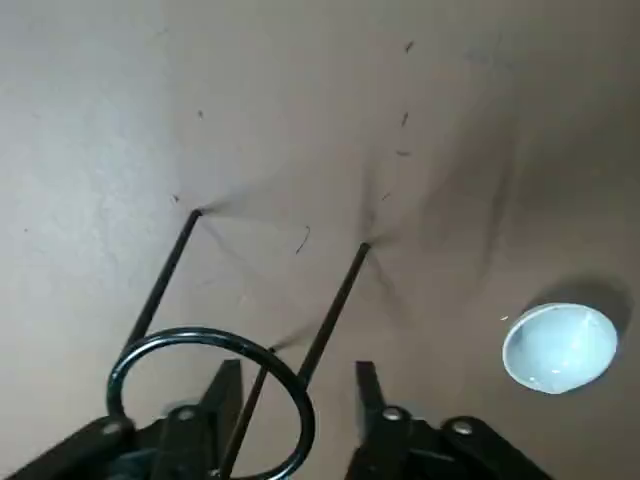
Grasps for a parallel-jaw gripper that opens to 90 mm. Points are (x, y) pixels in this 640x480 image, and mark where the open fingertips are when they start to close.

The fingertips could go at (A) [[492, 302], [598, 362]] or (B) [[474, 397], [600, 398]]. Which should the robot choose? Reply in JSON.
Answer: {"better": "A", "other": "misses"}

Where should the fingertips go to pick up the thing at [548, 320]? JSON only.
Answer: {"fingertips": [[487, 365], [613, 299]]}

